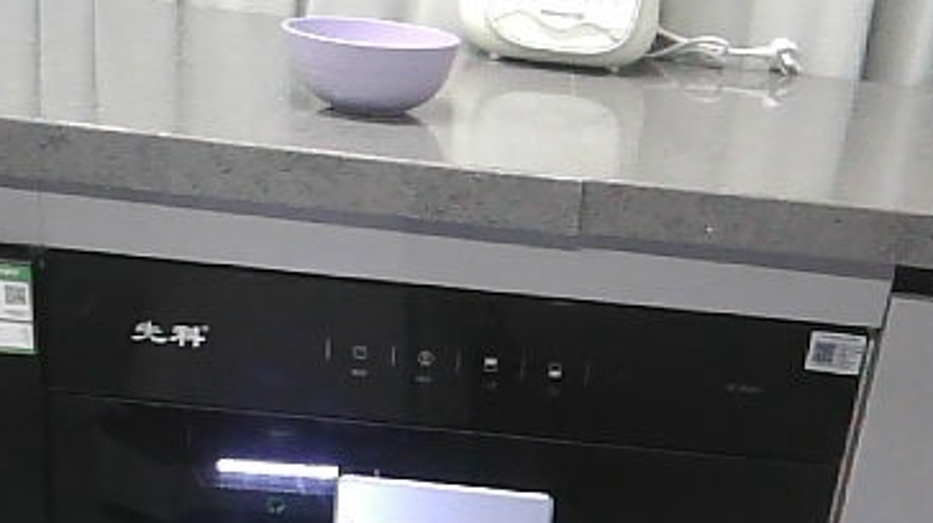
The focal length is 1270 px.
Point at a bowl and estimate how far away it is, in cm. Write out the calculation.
Pixel: (372, 65)
Opposite edges: (290, 61), (446, 72)
Size in the image = sqrt((446 - 290)^2 + (72 - 61)^2) = 156 px
Actual size: about 11.6 cm
Distance from the camera = focal length * actual size / size in the image = 1270 * 11.6 / 156 = 94.4 cm
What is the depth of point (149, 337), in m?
0.92
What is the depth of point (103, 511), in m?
0.97
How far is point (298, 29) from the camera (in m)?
0.99
